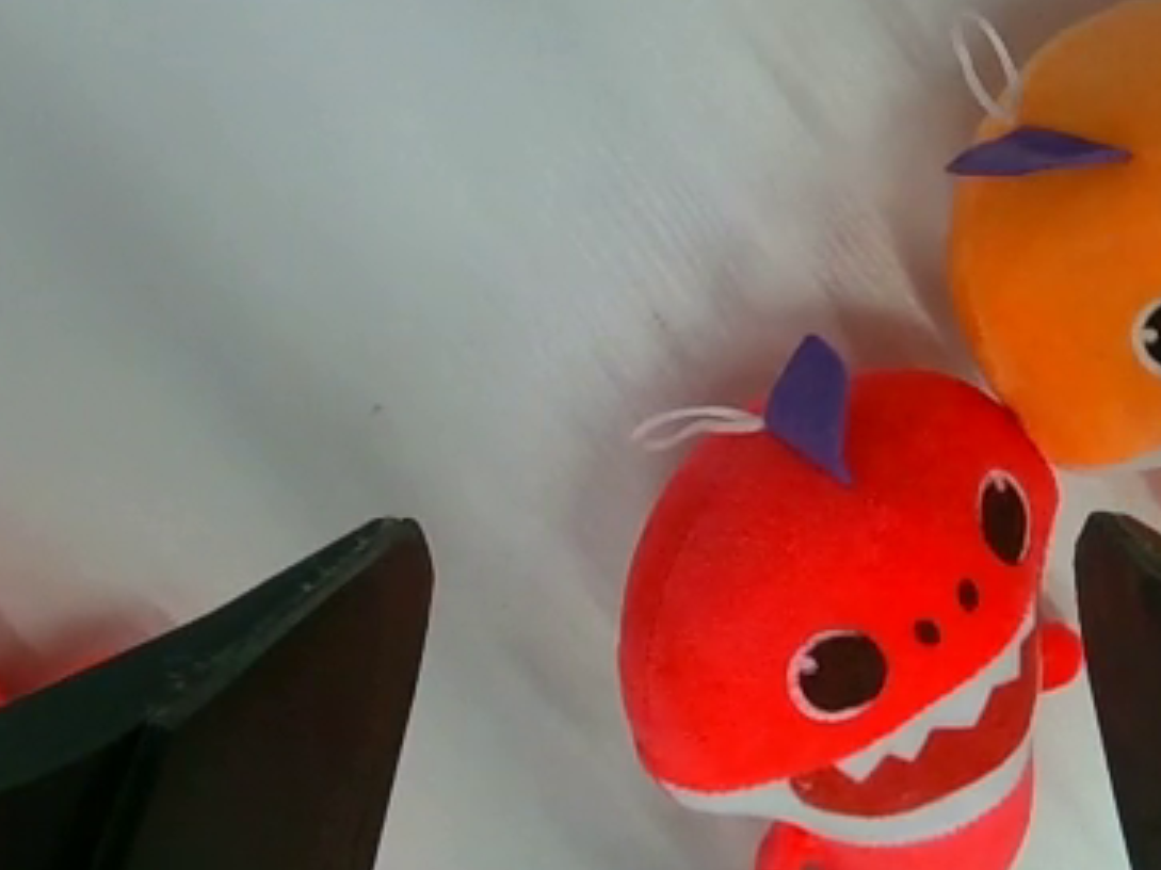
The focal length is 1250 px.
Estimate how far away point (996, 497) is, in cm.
30.8
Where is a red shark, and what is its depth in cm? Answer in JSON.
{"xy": [852, 676], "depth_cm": 29.3}
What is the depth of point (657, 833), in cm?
40.5
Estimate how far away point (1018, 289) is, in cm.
29.7
